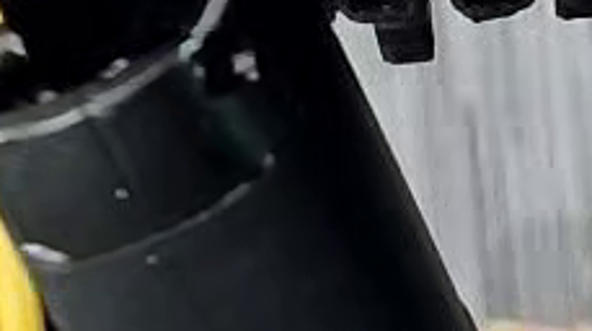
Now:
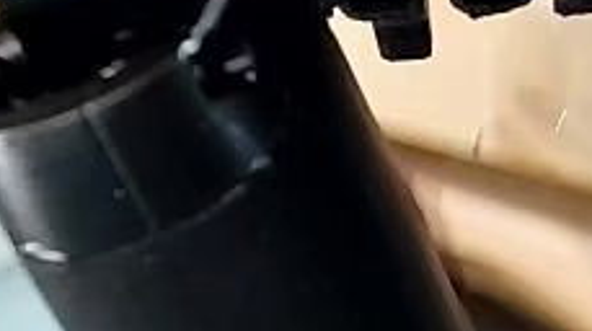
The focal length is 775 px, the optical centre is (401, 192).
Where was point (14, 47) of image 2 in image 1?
on the gripper
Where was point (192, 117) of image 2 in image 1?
on the gripper
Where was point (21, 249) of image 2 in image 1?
on the gripper
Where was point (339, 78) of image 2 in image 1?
on the gripper
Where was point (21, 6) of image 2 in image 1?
on the gripper
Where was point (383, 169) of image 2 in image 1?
on the gripper
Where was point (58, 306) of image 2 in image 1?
on the gripper
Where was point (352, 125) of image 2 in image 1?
on the gripper
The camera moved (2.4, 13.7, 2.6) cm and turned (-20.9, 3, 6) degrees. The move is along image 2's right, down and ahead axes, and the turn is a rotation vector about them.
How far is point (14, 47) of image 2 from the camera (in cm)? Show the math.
In image 1: it moves with the camera, so can't triangulate
Estimated depth ~ 5.9 cm
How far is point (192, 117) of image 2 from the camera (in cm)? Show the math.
In image 1: it moves with the camera, so can't triangulate
Estimated depth ~ 5.7 cm
